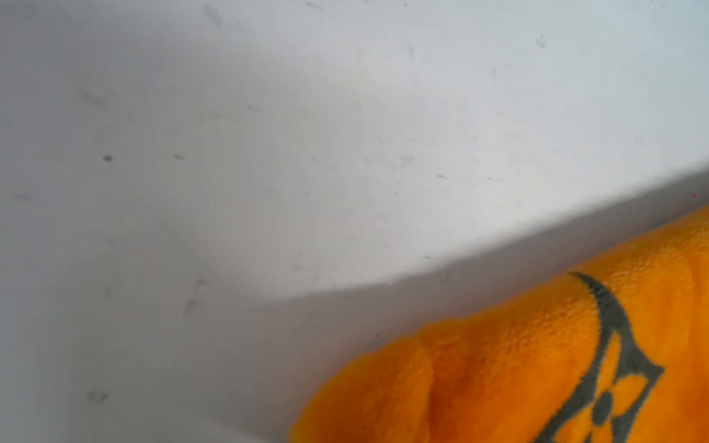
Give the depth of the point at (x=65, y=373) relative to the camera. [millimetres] about 75 millimetres
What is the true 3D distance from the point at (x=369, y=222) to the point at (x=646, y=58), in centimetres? about 12 centimetres
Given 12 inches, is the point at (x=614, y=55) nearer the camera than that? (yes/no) yes
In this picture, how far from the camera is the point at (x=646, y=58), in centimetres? about 13 centimetres
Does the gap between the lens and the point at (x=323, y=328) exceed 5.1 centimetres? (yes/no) yes
